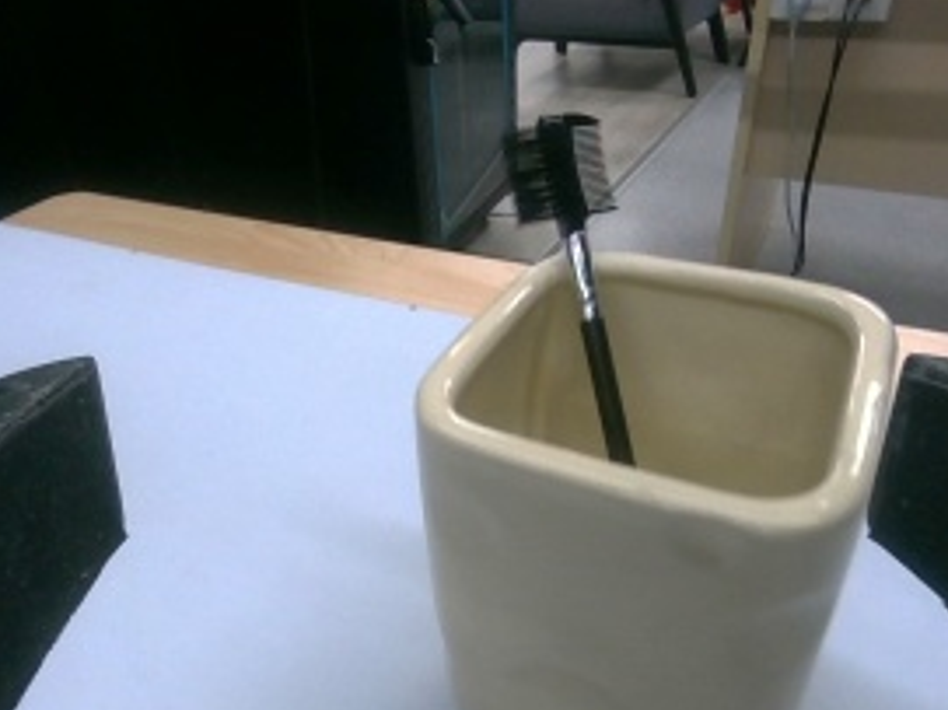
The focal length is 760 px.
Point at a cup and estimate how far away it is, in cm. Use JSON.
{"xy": [652, 522], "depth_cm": 12.3}
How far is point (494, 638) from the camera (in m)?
0.17
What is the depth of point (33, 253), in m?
0.48
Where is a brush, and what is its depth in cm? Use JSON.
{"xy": [585, 274], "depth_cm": 17.6}
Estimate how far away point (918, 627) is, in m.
0.22
